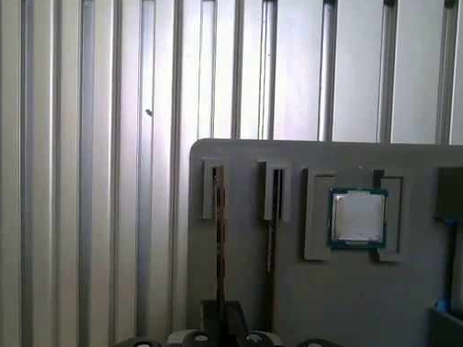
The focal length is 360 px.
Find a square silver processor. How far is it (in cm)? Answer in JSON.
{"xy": [358, 210], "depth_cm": 21.9}
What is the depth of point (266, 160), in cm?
22.8
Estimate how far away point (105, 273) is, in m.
0.240
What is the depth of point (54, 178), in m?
0.237
